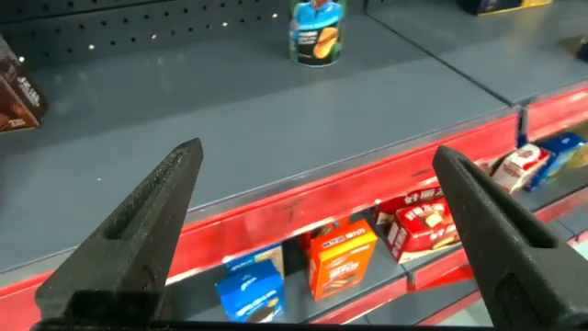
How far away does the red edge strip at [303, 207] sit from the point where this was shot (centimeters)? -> 25.0
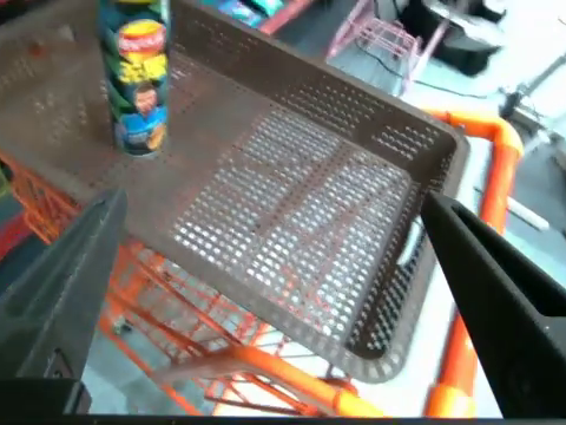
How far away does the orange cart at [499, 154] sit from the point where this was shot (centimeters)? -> 46.0
